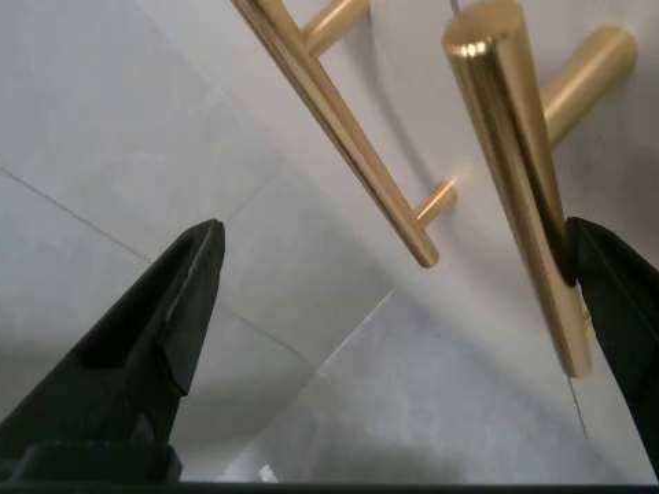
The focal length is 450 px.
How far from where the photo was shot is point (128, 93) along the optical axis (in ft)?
1.564

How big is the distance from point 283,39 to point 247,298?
1.980 ft

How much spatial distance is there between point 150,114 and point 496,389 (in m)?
0.621

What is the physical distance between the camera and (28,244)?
1.643ft

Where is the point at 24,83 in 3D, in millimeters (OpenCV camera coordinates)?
(-273, -148, 427)

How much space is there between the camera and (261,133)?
57.3 centimetres

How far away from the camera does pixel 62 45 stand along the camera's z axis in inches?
16.76

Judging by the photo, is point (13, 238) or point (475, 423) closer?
point (13, 238)

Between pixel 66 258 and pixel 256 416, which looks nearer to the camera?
pixel 66 258

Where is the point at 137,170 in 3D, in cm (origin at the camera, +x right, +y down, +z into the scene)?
(-21.2, -8.5, 52.1)

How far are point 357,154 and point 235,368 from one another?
67.3 centimetres

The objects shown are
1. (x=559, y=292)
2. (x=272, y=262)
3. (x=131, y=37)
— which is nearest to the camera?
(x=559, y=292)

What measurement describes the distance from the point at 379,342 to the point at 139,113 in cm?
57.0

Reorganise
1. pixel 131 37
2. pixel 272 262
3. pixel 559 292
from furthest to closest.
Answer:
pixel 272 262 > pixel 131 37 > pixel 559 292

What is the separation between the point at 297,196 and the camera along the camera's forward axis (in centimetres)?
65.4

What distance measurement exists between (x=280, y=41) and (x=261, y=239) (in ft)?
1.783

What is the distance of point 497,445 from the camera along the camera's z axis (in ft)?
2.172

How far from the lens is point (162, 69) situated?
0.481m

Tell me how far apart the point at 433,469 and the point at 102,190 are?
0.604 meters

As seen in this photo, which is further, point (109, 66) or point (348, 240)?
point (348, 240)

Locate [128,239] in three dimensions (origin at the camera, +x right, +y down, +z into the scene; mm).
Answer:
(-237, -9, 555)

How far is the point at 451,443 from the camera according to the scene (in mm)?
698

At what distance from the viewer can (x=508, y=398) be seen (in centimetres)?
68.7
